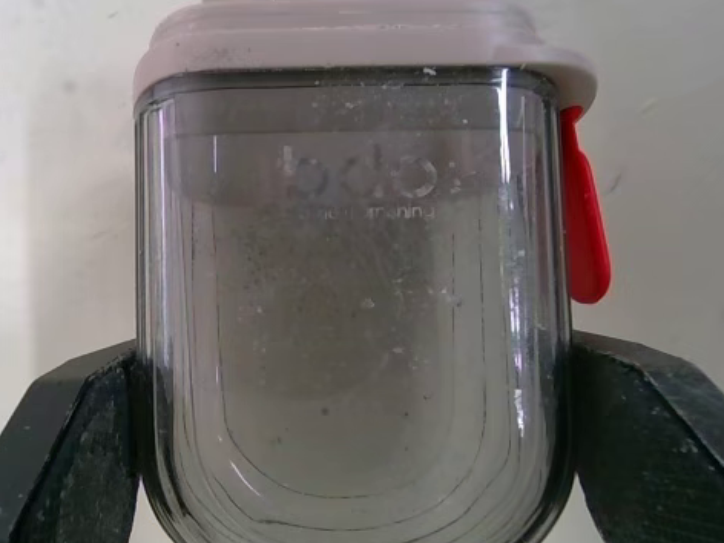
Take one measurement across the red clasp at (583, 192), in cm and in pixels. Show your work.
Real span: about 3.2 cm
Edges: (577, 107), (592, 303)
Span in pixels = sqrt((592 - 577)^2 + (303 - 107)^2) = 197 px
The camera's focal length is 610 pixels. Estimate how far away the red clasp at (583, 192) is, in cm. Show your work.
Distance from the camera = focal length * real span / span in pixels = 610 * 3.2 / 197 = 9.9 cm
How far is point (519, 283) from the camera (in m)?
0.09
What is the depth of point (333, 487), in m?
0.09
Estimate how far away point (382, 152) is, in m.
0.09
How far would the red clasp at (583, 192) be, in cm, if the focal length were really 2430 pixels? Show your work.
Distance from the camera = focal length * real span / span in pixels = 2430 * 3.2 / 197 = 39.5 cm
